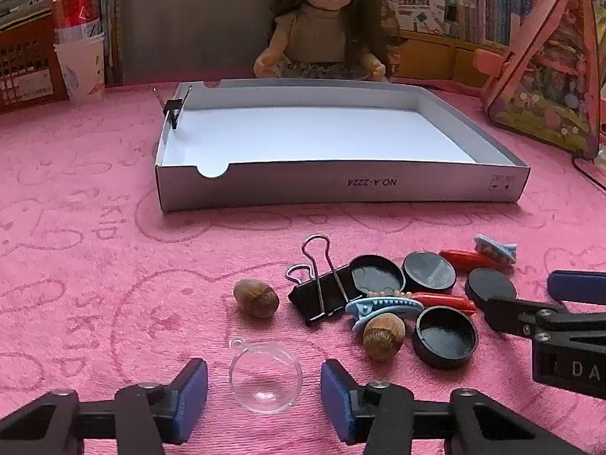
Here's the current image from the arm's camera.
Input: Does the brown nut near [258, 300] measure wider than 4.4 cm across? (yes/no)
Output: No.
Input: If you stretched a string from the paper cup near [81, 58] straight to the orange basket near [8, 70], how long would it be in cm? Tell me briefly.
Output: Around 16.9 cm, point to point.
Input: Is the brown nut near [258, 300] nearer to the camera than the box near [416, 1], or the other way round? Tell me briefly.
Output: Going with the brown nut.
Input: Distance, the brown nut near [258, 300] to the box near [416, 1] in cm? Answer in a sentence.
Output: That's roughly 59.9 cm.
